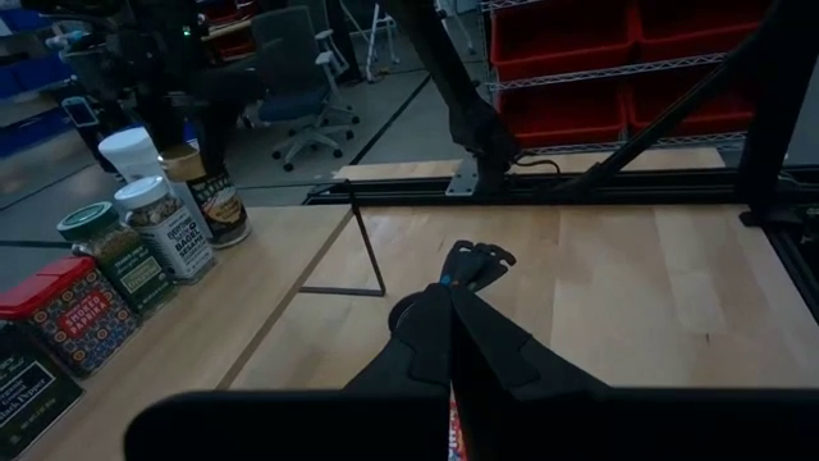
Q: Where should a robot be, right or left of the white-capped jar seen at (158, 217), to pull it away from the side edge of the picture it's nearest?
A: Right.
Q: Which half of the photo could be discarded by mistake without losing the red-lidded tin seen at (67, 305), left or right?
A: Right.
